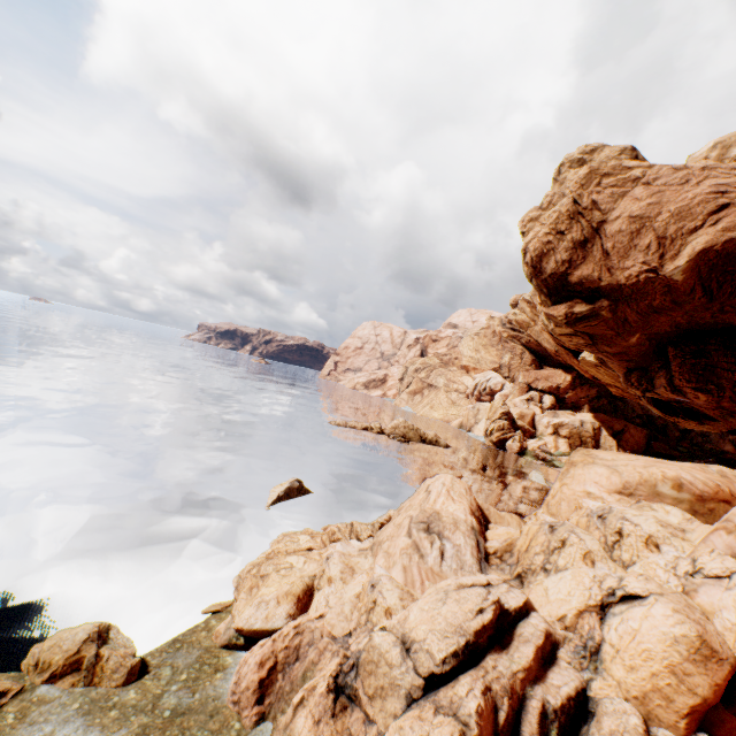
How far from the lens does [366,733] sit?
6.48m

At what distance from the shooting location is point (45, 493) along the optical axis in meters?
16.6

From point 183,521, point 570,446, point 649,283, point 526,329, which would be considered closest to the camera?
point 183,521

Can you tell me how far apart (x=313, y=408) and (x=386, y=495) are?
114 feet

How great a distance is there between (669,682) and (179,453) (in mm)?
26619

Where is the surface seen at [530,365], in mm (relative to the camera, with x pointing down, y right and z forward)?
(-622, 35209, 79625)

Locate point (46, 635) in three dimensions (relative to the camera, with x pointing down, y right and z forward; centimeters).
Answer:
(712, -856, 980)

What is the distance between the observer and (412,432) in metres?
50.8

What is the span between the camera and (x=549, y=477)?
4709 cm

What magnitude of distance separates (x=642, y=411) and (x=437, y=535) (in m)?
77.6

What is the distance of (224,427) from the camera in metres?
35.5

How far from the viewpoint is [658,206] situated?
1171 inches

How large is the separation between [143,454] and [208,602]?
1488cm

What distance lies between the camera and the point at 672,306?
30.7 m

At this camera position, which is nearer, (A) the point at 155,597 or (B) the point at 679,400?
(A) the point at 155,597

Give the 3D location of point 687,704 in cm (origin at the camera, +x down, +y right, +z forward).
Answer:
(516, 489, 564)

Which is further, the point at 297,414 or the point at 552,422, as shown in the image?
the point at 552,422

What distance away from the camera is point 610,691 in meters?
6.08

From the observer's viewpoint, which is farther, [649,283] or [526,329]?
[526,329]

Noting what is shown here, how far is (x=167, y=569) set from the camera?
530 inches

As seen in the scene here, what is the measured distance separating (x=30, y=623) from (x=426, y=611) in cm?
1103

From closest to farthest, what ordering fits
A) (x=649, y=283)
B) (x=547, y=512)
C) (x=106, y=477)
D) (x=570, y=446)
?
(x=547, y=512), (x=106, y=477), (x=649, y=283), (x=570, y=446)

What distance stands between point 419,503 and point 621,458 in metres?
6.04
